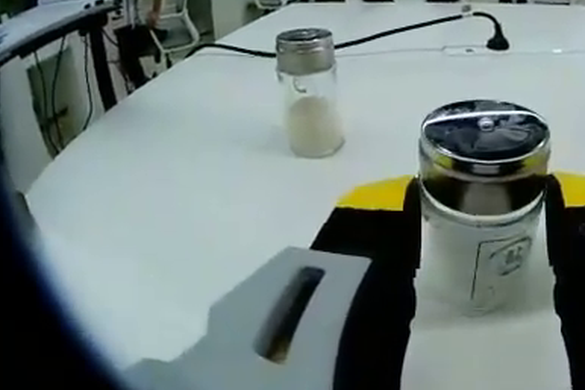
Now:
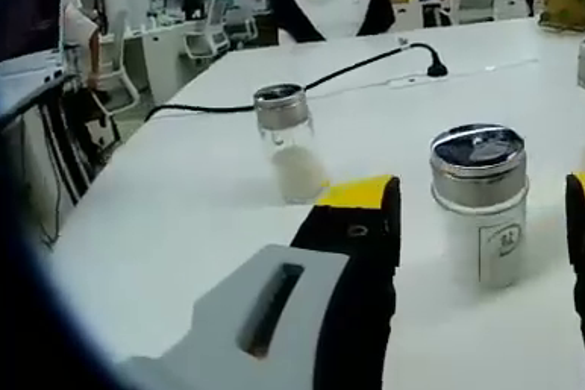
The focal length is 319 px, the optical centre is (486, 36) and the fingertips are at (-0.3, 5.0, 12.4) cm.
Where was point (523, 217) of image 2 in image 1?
[534, 230]
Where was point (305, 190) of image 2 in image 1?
[318, 145]
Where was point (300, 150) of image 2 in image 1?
[321, 101]
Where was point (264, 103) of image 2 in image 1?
[286, 45]
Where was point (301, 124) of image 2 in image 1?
[324, 72]
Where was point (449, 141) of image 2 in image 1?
[446, 121]
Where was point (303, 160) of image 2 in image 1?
[323, 111]
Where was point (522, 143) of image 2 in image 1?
[544, 134]
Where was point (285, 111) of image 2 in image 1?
[308, 55]
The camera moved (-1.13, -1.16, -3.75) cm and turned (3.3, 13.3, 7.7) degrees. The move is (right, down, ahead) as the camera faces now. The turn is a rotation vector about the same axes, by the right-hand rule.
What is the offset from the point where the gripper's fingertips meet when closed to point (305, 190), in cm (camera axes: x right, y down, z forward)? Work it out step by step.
In image 1: (318, 145)
Lens distortion: too large to triangulate
Estimated depth: about 19.8 cm
Right of the camera: about -14.1 cm
Down from the camera: about 11.9 cm
From the fingertips = (right, down, depth) - fingertips = (-14.1, 11.9, 19.8) - (-0.3, 5.0, 12.4) = (-13.8, 6.9, 7.4) cm
Between the fingers? no
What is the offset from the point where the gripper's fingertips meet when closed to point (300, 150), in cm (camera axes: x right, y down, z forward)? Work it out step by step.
In image 1: (321, 101)
Lens distortion: too large to triangulate
Estimated depth: about 19.6 cm
Right of the camera: about -13.7 cm
Down from the camera: about 8.4 cm
From the fingertips = (right, down, depth) - fingertips = (-13.7, 8.4, 19.6) - (-0.3, 5.0, 12.4) = (-13.4, 3.4, 7.2) cm
Between the fingers? no
